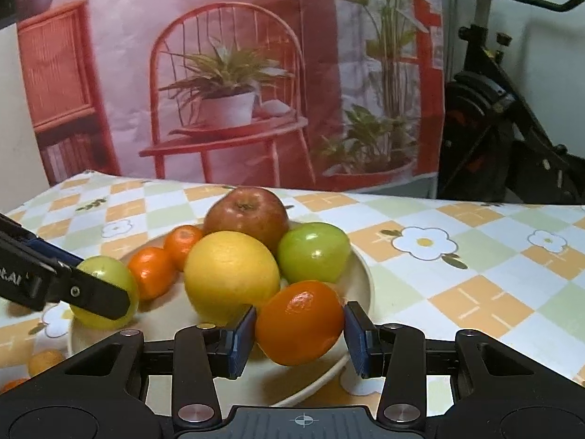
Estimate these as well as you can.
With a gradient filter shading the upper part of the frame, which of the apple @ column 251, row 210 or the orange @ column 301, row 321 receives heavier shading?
the apple

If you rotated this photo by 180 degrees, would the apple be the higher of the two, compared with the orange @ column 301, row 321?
no

